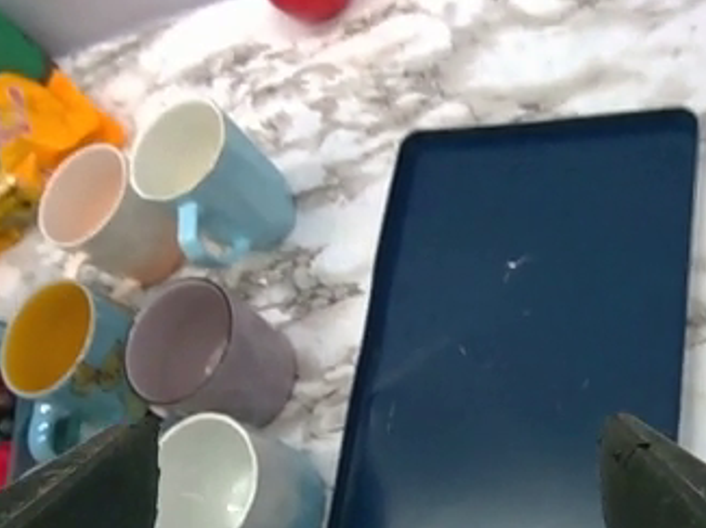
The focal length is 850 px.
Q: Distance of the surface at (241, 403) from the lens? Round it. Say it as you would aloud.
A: fifty-seven centimetres
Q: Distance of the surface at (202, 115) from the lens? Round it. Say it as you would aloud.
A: sixty-two centimetres
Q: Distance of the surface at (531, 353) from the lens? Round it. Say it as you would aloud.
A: fifty-three centimetres
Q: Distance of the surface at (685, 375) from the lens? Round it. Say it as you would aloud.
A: forty-eight centimetres
